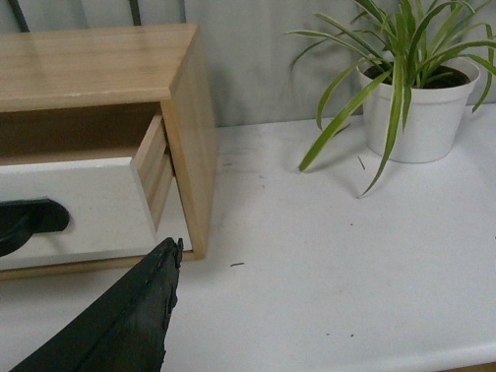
How far would the fingers have to move in a straight line to touch the drawer @ (75, 207)? Give it in inches.
~9.4 inches.
